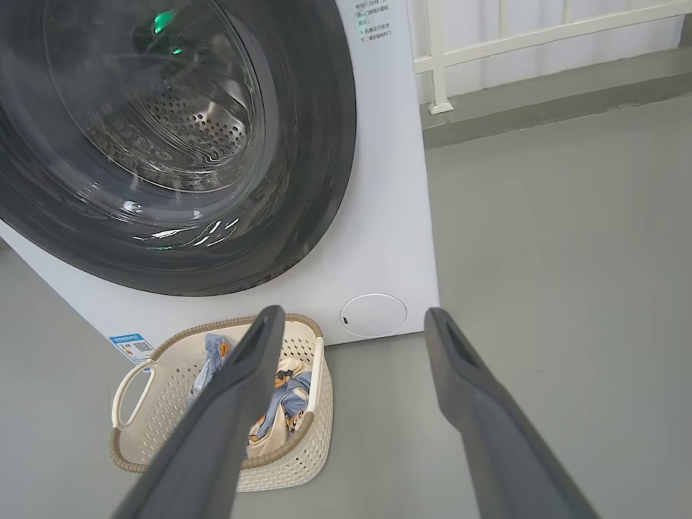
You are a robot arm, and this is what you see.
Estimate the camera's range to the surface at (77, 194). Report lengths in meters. 0.425
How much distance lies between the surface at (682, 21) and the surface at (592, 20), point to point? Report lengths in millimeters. 377
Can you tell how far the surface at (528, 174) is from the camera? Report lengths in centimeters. 89.7
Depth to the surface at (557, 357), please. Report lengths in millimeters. 509
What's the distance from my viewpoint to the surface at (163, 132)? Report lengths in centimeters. 45.4
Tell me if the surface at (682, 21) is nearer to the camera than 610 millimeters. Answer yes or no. no
